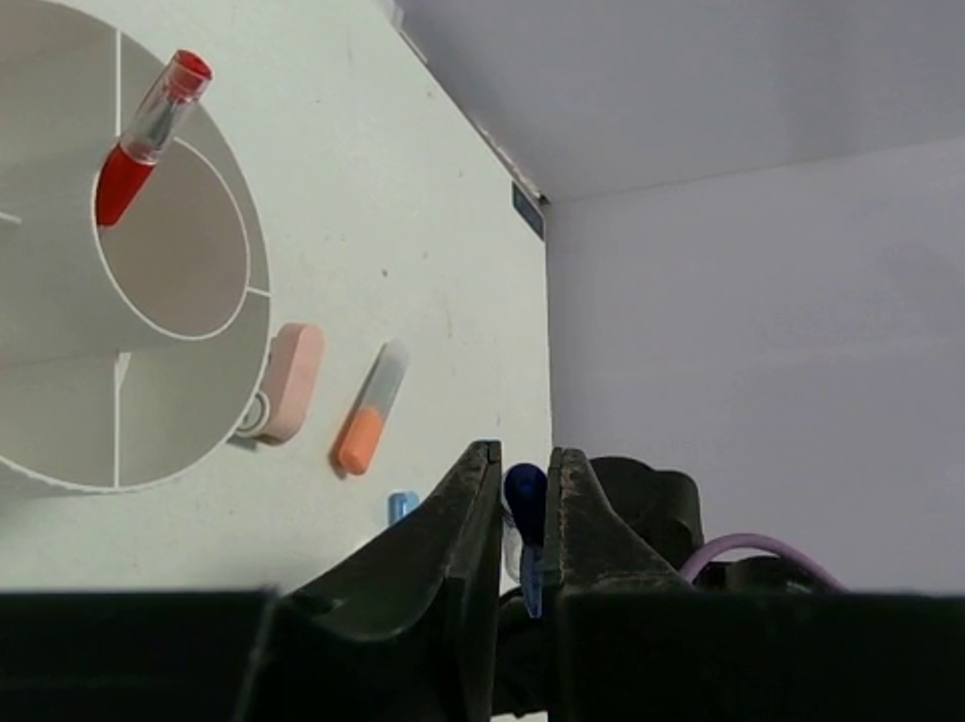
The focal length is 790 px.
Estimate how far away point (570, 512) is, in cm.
10.6
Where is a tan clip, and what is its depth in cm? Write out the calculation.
Pixel: (291, 382)
Edge pixels: (275, 442), (304, 323)
Size in the image = sqrt((304 - 275)^2 + (442 - 323)^2) = 122 px
Real size ≈ 6.5 cm
Distance = focal length * real size / size in the image = 790 * 6.5 / 122 = 42.1 cm
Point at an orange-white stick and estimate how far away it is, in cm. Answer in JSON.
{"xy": [368, 410], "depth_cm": 52.3}
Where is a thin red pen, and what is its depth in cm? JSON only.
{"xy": [147, 145], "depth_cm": 20.3}
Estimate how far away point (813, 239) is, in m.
0.95
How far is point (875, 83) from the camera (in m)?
0.82
